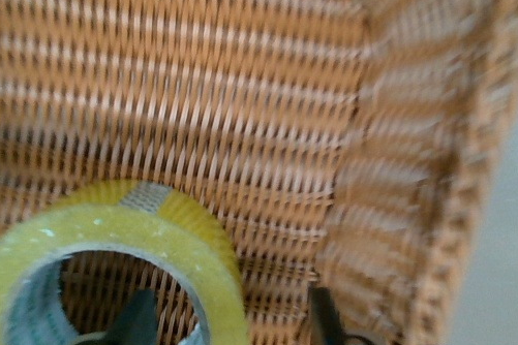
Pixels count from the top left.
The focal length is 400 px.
### Quick sanity check: is the tape closer than 0.067m to the end effector tips? (Y/N)
N

### Does the basket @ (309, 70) appear on the left or right relative to the tool tip?
right

### How far in front of the end effector tip, along its axis, is the basket? A rough figure will do.
0.03m

### To aim at the basket, must I shift up or down in what my camera sees?
up

